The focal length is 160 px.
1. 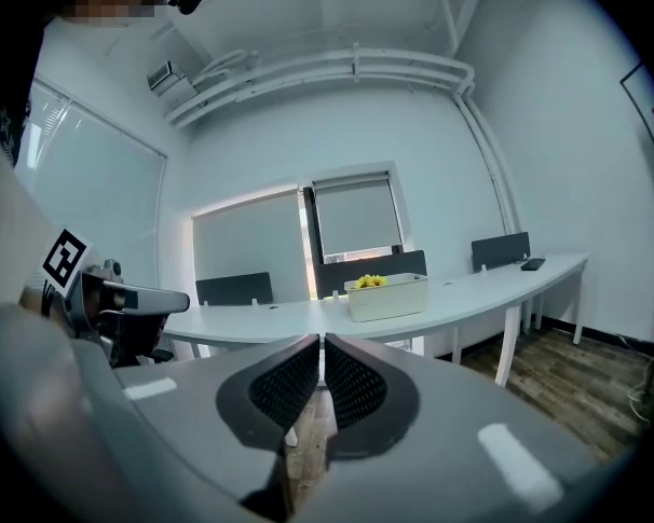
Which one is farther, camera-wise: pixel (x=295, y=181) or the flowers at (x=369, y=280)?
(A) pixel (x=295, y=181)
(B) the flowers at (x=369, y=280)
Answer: (A)
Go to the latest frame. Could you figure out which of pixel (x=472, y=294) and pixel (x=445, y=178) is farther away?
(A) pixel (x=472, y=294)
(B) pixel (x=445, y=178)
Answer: (B)
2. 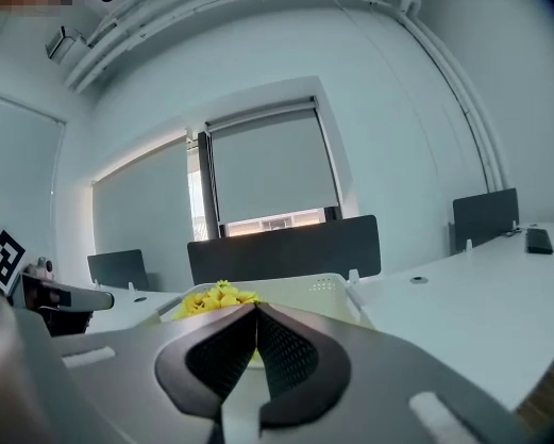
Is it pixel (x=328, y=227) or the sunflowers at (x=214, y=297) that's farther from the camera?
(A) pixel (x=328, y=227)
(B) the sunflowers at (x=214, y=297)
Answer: (A)
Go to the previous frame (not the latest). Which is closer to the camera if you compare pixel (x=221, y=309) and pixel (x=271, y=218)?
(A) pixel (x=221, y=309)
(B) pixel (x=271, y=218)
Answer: (A)
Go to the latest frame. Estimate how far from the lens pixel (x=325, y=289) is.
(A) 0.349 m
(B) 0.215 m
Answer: (A)
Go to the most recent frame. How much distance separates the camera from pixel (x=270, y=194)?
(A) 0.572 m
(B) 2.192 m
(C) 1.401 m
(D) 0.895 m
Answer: (D)
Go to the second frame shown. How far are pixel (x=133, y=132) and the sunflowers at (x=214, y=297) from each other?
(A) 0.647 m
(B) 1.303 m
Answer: (B)
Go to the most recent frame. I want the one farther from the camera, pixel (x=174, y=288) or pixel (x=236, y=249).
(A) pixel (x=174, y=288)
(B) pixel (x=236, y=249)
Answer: (A)
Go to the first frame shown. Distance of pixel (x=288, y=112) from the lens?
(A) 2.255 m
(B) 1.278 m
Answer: (B)
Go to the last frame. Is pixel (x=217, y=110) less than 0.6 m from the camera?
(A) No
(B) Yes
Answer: (A)
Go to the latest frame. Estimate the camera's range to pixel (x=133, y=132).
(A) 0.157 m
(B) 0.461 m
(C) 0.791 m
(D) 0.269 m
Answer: (C)
